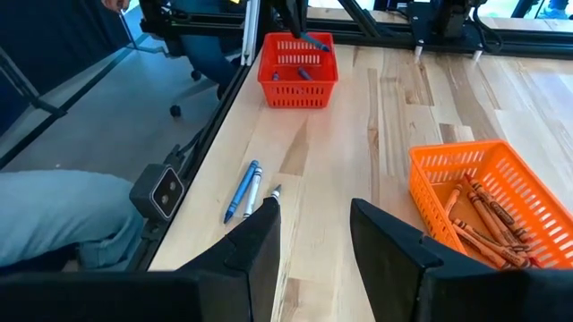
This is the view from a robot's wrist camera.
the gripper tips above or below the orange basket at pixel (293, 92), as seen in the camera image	below
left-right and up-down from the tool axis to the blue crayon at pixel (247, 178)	6.5 cm to the left; 8.8 cm down
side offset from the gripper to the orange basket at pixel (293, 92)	1.0 cm to the left
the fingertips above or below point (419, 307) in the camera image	above
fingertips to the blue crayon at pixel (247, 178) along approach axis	22.7 cm
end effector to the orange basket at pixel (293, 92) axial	33.4 cm
